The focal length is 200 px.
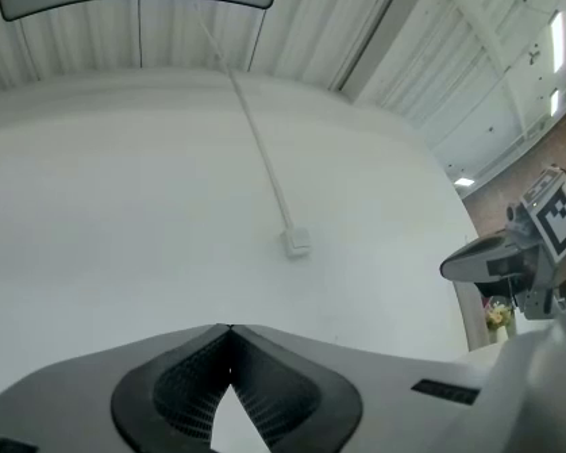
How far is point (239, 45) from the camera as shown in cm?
101.8

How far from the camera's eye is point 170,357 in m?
0.07

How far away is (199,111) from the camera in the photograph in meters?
0.83

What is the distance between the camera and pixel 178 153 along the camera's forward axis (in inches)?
27.03

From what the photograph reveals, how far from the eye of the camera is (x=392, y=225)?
1.00m

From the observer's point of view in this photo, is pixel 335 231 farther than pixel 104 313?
Yes

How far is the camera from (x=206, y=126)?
0.81 meters

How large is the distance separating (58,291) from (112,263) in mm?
186

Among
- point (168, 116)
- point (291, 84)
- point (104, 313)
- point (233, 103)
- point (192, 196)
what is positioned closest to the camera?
point (104, 313)

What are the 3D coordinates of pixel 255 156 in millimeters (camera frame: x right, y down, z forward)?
(-107, -298, 831)

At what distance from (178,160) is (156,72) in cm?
78.6

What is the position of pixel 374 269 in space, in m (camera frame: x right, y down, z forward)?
(0.374, 0.172, 0.821)

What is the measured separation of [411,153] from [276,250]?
1.54 metres

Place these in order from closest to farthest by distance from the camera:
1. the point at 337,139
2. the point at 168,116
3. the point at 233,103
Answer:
1. the point at 168,116
2. the point at 233,103
3. the point at 337,139

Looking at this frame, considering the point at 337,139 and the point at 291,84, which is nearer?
the point at 337,139

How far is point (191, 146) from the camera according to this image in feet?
2.37

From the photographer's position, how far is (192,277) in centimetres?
52.6

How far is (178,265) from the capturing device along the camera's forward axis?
20.60 inches

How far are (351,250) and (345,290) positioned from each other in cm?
16.3

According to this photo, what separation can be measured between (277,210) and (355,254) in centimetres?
35.6

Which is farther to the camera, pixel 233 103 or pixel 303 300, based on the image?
pixel 233 103

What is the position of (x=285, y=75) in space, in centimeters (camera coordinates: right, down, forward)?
(7.0, -111.6, 132.7)

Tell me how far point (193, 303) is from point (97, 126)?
0.85m
